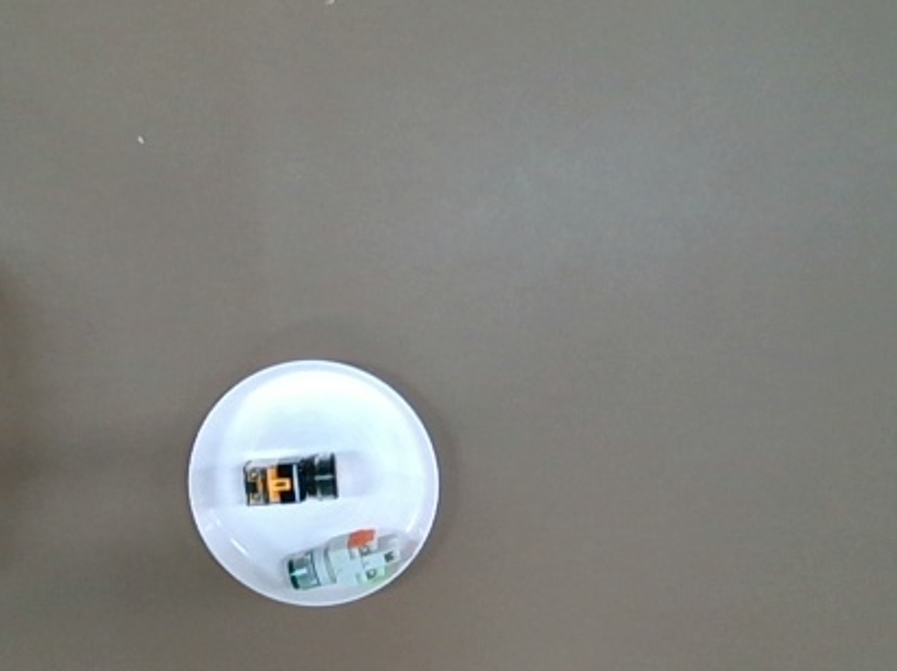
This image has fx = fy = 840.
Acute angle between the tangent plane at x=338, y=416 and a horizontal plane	2°
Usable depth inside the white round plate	14 mm
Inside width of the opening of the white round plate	171 mm
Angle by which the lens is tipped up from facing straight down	3°
